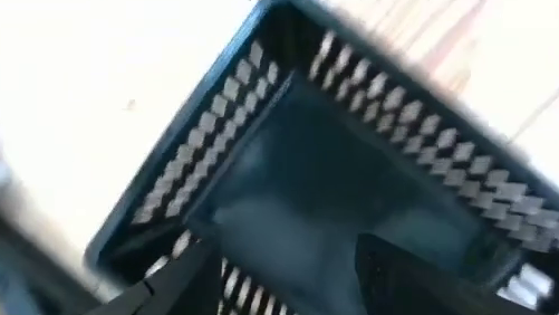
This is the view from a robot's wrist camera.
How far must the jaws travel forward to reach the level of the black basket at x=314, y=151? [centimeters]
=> 5.8 centimeters
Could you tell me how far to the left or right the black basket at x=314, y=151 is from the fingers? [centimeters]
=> 1.6 centimeters to the right
